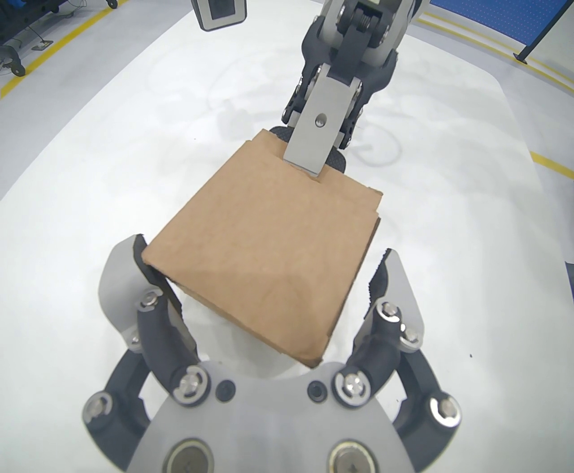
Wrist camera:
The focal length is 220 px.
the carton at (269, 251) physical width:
86 millimeters.
